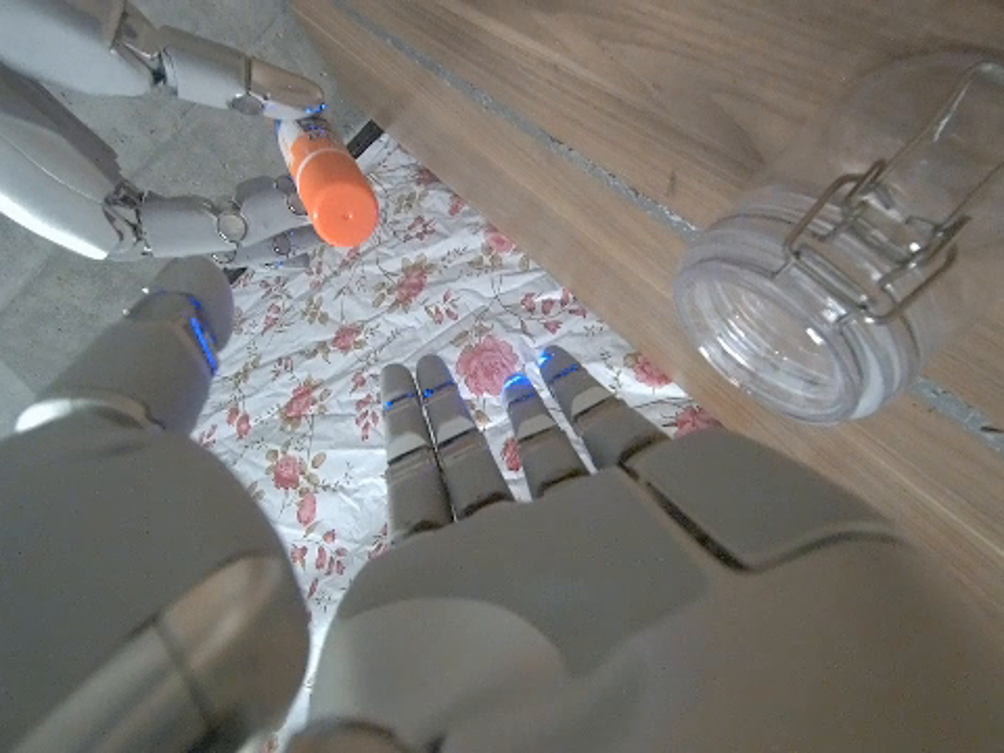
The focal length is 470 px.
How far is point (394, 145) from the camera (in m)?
0.834
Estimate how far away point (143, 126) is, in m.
0.768
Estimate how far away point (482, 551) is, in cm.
6.3
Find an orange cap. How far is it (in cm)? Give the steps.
Location: (335, 191)
Endpoints: (309, 213), (367, 184)
Span in the image = sqrt((367 - 309)^2 + (213 - 184)^2) = 65 px
Actual span: about 2.4 cm
Depth = focal length * actual span / span in the image = 470 * 2.4 / 65 = 17.4 cm
